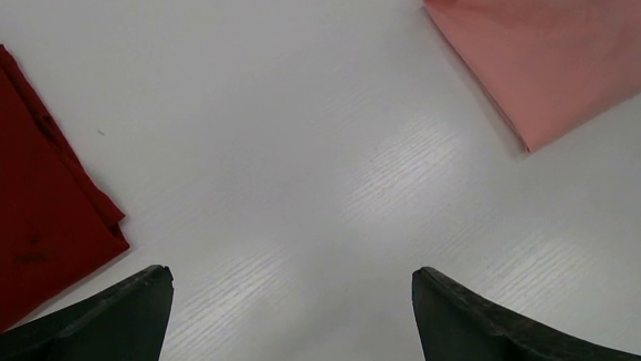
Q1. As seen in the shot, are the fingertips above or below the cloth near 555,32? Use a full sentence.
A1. In the shot, the fingertips are below the cloth near 555,32.

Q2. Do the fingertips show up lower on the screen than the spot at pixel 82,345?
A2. Nope.

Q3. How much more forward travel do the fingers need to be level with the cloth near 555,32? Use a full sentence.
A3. Counting only the direction the gripper points, the cloth near 555,32 is ahead of the jaw tips by 27.0 cm.

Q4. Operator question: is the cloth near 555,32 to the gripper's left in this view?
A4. Nope.

